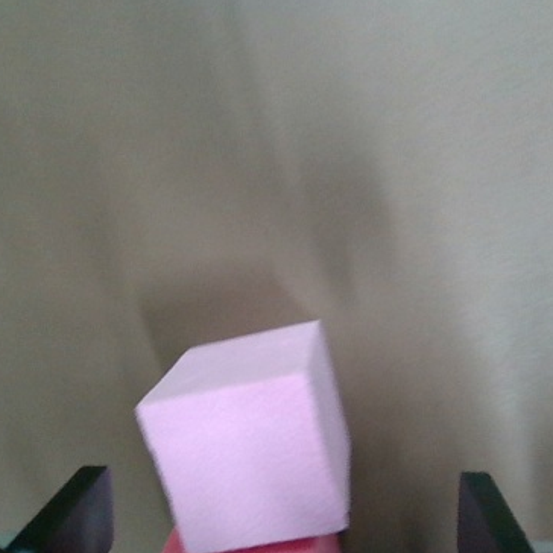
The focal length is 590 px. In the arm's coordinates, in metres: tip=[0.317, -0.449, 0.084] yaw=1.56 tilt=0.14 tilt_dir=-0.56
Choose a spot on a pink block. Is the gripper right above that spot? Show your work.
Pink block: pixel (246, 441)
Where the gripper would land: (299, 447)
Gap right in the image ≈ -0.018 m
Gap up in the image ≈ 0.002 m
Image right, in the arm's axes = (cos(yaw), sin(yaw)) = (cos(1.56), sin(1.56)) = (0.011, 1.000)
Image up, in the arm's axes = (-sin(yaw), cos(yaw)) = (-1.000, 0.011)
Move = gap right · image right + gap up · image up = -0.018 · (0.011, 1.000) + 0.002 · (-1.000, 0.011) = (-0.002, -0.018) m
New position = tip + move = (0.317, -0.449) + (-0.002, -0.018) = (0.315, -0.467) m
Distance to move = √((-0.002)² + (-0.018)²) = 0.018 m
Lined up (within 0.02 m)? 0.018 < 0.02, so yes
